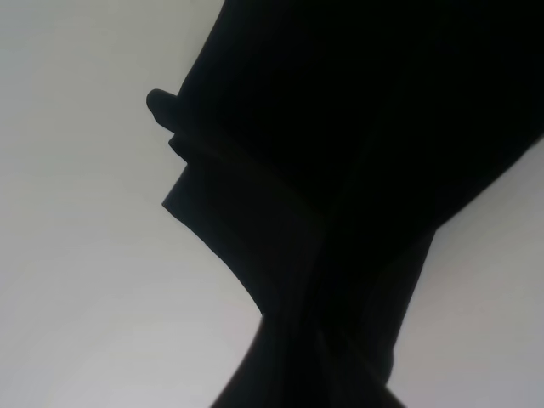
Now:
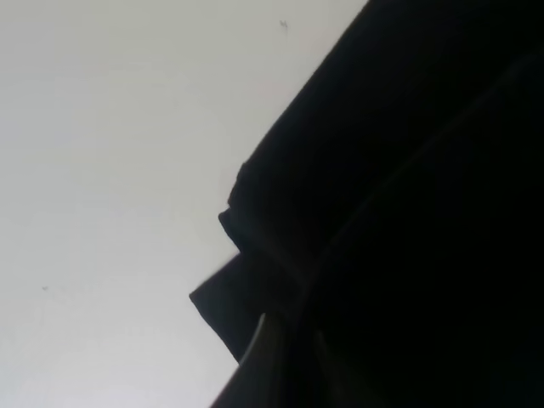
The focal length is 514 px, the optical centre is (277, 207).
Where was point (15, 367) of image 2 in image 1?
[75, 298]
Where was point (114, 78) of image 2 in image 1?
[95, 72]
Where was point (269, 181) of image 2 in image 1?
[216, 112]
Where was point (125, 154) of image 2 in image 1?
[115, 123]
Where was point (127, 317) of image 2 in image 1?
[145, 237]
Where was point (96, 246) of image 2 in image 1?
[112, 194]
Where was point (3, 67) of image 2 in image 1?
[15, 86]
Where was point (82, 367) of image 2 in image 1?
[123, 282]
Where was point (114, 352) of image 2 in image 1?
[143, 264]
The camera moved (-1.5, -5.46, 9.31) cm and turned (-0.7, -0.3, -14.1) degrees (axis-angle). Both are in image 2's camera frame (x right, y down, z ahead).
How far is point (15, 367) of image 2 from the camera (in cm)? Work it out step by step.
In image 1: (75, 298)
Lens distortion: small
With the camera's turn undone = (75, 298) rotated by (0.7, 0.3, 14.1) degrees = (63, 240)
Disparity in y = 240 - 367 = -127 px
Pixels from centre = 240 - 207 = 33 px
Depth = (focal length * move down - pixels from centre * move ahead) / disparity = (514 * (-5.46) - 33 * 9.31) / (-127) = (-2806.44 - 307.23) / (-127) = -3113.67 / (-127) = 24.5 cm
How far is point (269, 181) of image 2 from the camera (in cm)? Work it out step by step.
In image 1: (216, 112)
Lens distortion: small
With the camera's turn undone = (216, 112) rotated by (0.7, 0.3, 14.1) degrees = (244, 94)
Disparity in y = 94 - 181 = -87 px
Pixels from centre = 94 - 207 = -113 px
Depth = (focal length * move down - pixels from centre * move ahead) / disparity = (514 * (-5.46) - (-113) * 9.31) / (-87) = (-2806.44 - (-1052.03)) / (-87) = -1754.41 / (-87) = 20.2 cm
